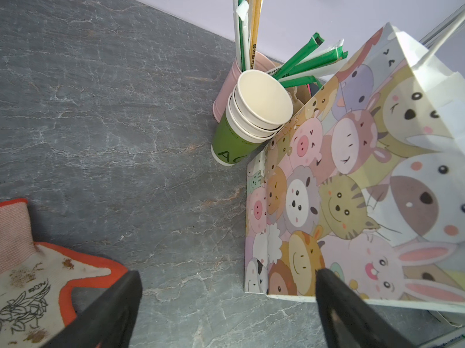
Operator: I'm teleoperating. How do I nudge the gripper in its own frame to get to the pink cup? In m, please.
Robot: Estimate: 0.079 metres to the right, 0.090 metres up and 0.359 metres forward.
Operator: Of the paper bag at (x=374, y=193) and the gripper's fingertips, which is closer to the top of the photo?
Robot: The paper bag at (x=374, y=193) is closer to the top edge than the gripper's fingertips.
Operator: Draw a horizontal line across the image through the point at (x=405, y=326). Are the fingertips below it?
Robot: No.
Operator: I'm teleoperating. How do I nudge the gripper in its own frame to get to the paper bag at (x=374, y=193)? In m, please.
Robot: Estimate: 0.114 metres to the right, 0.007 metres up and 0.062 metres forward.
